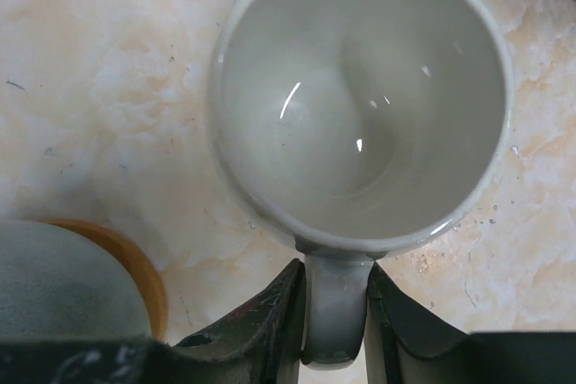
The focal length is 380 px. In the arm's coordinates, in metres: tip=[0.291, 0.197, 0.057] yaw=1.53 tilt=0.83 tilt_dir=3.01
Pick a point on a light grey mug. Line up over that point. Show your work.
Light grey mug: pixel (360, 114)
Where the gripper would land: (335, 265)
Error right in the image ≈ 0.010 m
Error up in the image ≈ 0.059 m
Image right, in the arm's axes = (cos(yaw), sin(yaw)) = (cos(1.53), sin(1.53)) = (0.041, 0.999)
Image up, in the arm's axes = (-sin(yaw), cos(yaw)) = (-0.999, 0.041)
Move = error right × image right + error up × image up = 0.010 × (0.041, 0.999) + 0.059 × (-0.999, 0.041) = (-0.059, 0.012) m
Goal = tip + move = (0.291, 0.197) + (-0.059, 0.012) = (0.232, 0.209) m
Length of the move = √((-0.059)² + 0.012²) = 0.060 m
Lined up before moving (within 0.02 m)? 0.060 ≥ 0.02, so no
